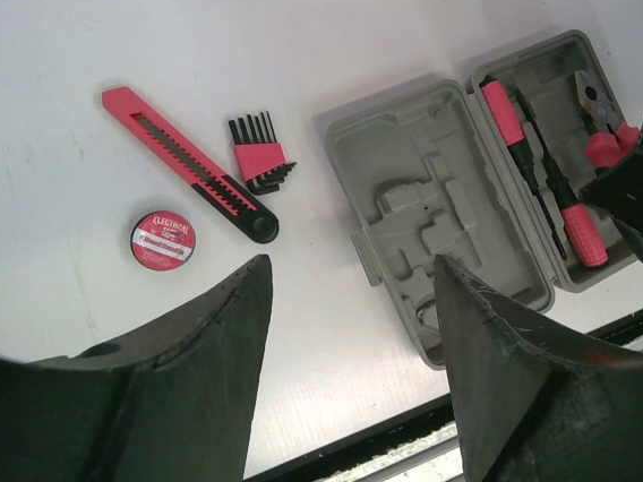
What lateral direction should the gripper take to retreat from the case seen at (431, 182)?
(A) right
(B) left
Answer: B
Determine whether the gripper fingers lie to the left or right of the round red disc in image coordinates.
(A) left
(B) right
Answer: B
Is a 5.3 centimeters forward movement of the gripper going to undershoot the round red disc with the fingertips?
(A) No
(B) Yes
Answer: B
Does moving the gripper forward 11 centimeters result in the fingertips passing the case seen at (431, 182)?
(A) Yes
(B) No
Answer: B
